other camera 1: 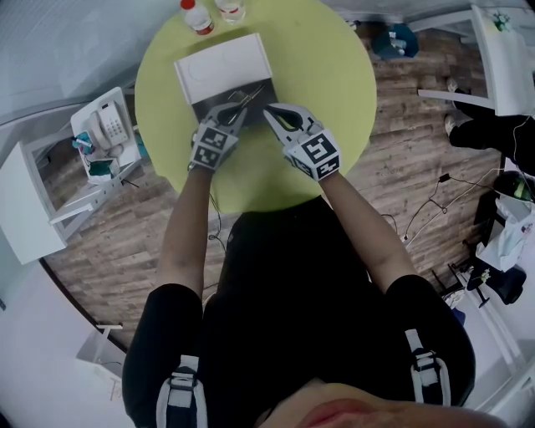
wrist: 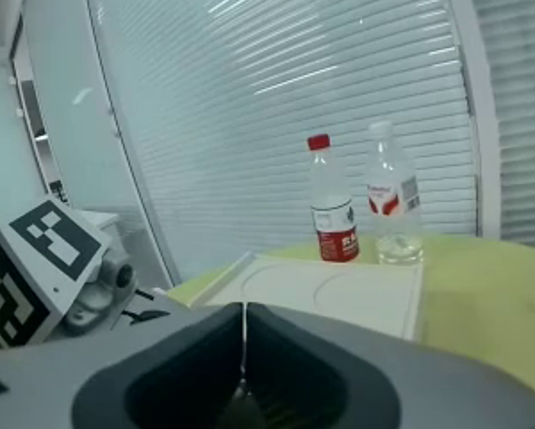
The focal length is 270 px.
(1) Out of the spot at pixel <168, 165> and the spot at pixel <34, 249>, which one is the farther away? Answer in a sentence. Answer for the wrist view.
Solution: I think the spot at pixel <168, 165>.
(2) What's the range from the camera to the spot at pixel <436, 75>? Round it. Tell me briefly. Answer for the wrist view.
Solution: Maybe 39 cm.
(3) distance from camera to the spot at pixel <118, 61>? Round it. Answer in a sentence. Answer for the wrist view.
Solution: The spot at pixel <118, 61> sits about 79 cm away.
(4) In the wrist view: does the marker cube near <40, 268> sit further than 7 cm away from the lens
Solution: yes
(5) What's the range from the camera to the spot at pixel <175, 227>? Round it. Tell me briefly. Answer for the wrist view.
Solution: 100 cm or so.
